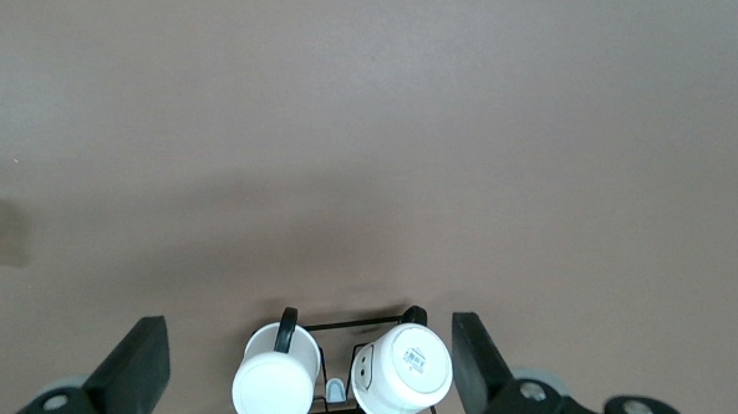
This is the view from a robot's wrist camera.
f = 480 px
Input: What distance lies between the cup at pixel (402, 372) and the tips of the gripper?
A. 18.8 centimetres
B. 56.8 centimetres
C. 39.3 centimetres
D. 27.1 centimetres
Output: C
